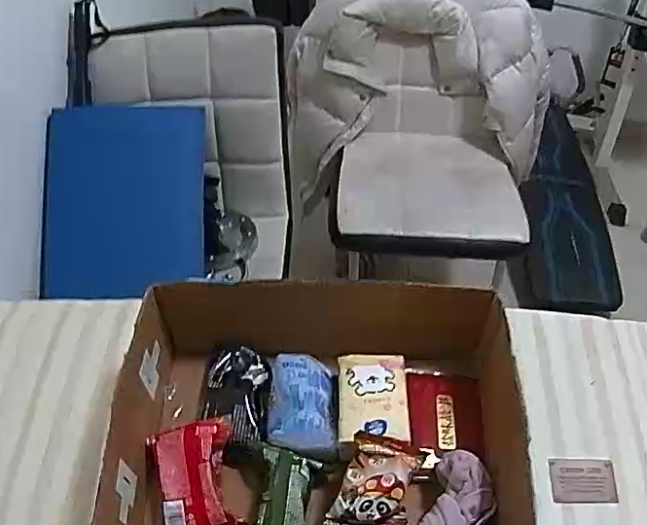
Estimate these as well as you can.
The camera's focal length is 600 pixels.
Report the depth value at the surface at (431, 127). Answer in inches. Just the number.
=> 58
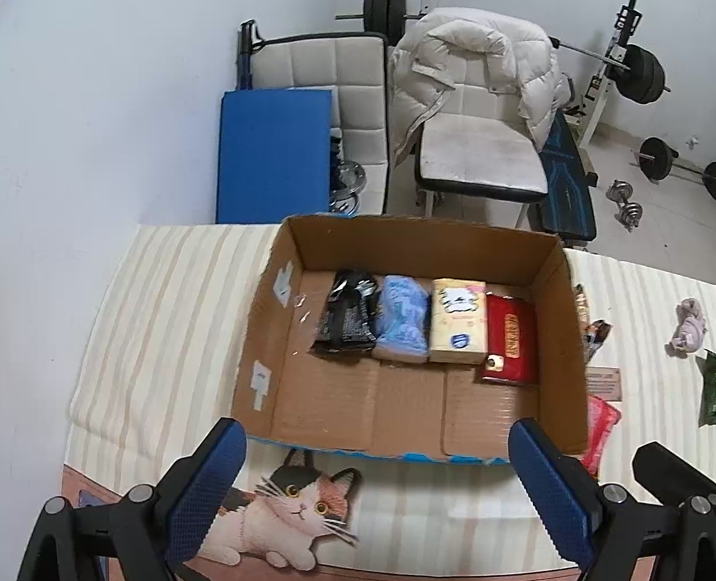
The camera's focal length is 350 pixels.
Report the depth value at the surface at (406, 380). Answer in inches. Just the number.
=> 16
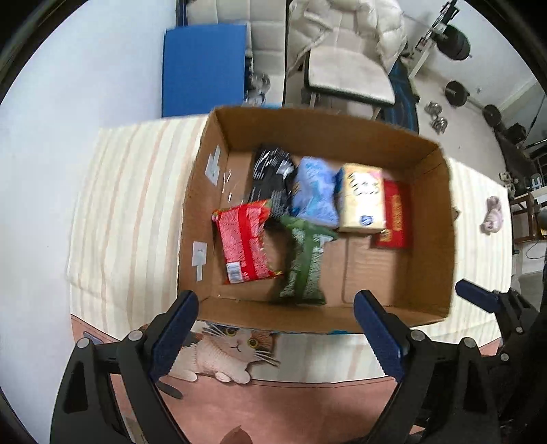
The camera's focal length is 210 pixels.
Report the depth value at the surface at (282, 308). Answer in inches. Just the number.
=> 11
